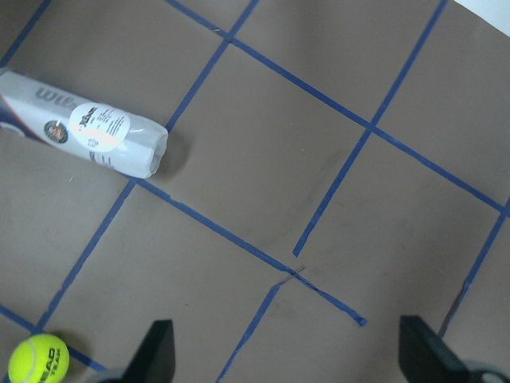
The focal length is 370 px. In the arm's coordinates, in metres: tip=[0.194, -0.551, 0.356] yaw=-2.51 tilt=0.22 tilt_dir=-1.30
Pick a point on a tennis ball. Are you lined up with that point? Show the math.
Tennis ball: at (40, 361)
Where the gripper would land: (248, 261)
Error right in the picture: about -0.247 m
Error up in the picture: about -0.104 m
Picture right, in the arm's axes = (cos(yaw), sin(yaw)) = (cos(-2.51), sin(-2.51)) = (-0.807, -0.590)
Picture up, in the arm's axes = (-sin(yaw), cos(yaw)) = (0.590, -0.807)
Move = error right * picture right + error up * picture up = -0.247 * (-0.807, -0.590) + (-0.104) * (0.590, -0.807) = (0.138, 0.230) m
Goal = tip + move = (0.194, -0.551) + (0.138, 0.230) = (0.332, -0.321) m
Length of the move = sqrt(0.138^2 + 0.230^2) = 0.268 m
Lined up (within 0.02 m)? 0.268 >= 0.02, so no
